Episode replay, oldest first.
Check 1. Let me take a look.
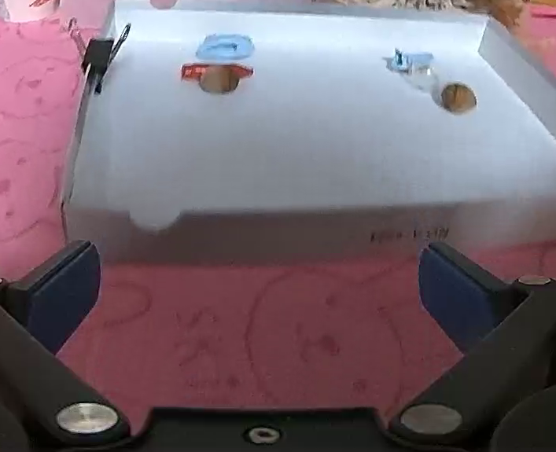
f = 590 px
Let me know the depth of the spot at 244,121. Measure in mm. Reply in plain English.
I'd estimate 338mm.
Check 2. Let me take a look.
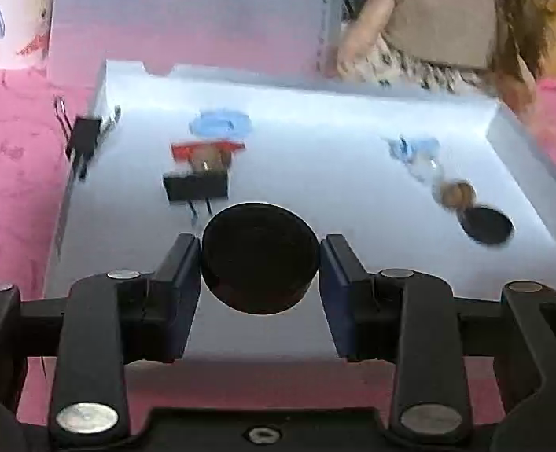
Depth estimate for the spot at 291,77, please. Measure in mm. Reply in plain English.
Approximately 401mm.
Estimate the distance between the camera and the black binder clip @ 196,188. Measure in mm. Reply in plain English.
321mm.
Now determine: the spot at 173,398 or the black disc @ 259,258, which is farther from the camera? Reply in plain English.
The spot at 173,398 is the more distant one.
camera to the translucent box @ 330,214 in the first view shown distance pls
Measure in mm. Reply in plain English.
Roughly 242mm from the viewpoint.
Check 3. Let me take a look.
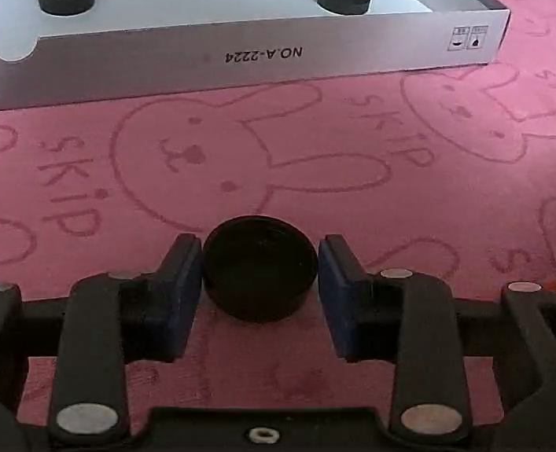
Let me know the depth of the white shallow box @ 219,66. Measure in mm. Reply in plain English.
Estimated at 253mm.
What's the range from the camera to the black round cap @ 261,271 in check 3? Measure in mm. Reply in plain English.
Around 169mm.
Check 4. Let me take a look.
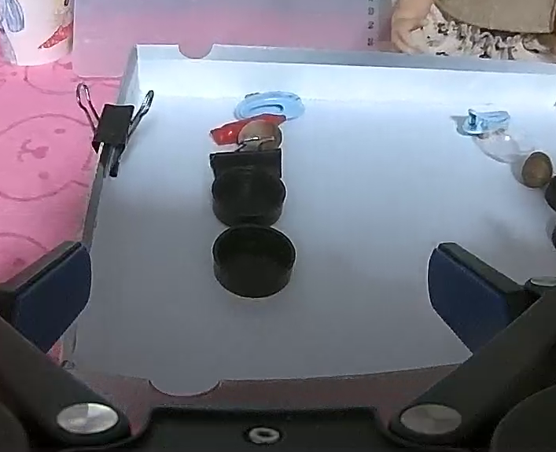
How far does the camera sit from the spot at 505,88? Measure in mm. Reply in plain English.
It's about 370mm away.
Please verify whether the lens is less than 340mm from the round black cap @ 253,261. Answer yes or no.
yes
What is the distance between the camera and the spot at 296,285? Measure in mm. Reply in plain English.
Around 247mm.
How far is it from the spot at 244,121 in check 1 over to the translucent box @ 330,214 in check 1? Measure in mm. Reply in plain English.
~119mm
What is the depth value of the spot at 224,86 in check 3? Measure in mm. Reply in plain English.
About 261mm from the camera.
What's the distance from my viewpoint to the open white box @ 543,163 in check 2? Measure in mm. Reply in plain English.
Maybe 378mm.
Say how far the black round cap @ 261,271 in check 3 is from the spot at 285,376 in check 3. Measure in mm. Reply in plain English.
approx 32mm
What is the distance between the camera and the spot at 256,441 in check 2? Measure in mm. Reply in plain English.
Around 64mm.
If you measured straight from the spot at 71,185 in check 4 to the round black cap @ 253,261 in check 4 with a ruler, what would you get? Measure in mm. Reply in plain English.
Around 107mm.
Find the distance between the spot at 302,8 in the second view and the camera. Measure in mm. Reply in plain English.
430mm from the camera.
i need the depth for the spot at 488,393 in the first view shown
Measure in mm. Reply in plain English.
The spot at 488,393 in the first view shown sits about 70mm away.
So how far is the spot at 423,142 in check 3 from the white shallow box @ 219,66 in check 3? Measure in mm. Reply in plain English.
It comes to 97mm.
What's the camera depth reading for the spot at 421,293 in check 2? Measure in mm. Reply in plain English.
Roughly 98mm.
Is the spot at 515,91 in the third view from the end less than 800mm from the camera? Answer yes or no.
yes
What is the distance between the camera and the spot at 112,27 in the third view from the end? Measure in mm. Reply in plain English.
About 391mm from the camera.
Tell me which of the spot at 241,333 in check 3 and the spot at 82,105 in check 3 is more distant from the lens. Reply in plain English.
The spot at 82,105 in check 3 lies farther out.
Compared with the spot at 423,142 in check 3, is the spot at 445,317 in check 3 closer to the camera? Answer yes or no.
yes
